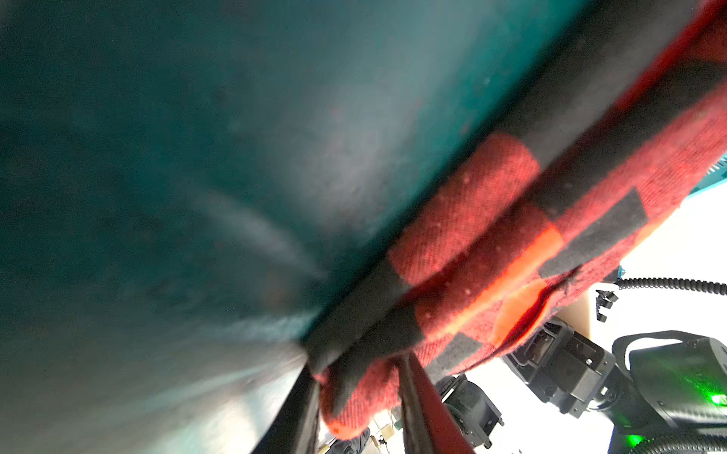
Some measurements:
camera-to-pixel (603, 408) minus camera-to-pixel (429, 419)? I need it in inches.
about 7.7in

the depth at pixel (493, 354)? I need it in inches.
about 4.8in

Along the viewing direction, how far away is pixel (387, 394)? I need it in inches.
about 3.5in

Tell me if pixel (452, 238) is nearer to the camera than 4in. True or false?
true

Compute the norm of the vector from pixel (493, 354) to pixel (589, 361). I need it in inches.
about 7.7in

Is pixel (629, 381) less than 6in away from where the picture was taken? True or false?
false

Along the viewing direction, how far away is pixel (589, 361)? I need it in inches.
about 9.3in

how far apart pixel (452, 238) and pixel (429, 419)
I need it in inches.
about 1.7in

